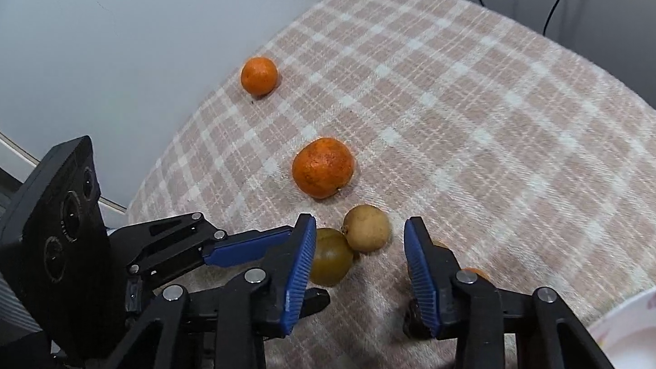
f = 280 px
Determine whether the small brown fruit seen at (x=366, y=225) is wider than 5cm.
no
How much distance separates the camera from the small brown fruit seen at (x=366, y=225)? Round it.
14cm
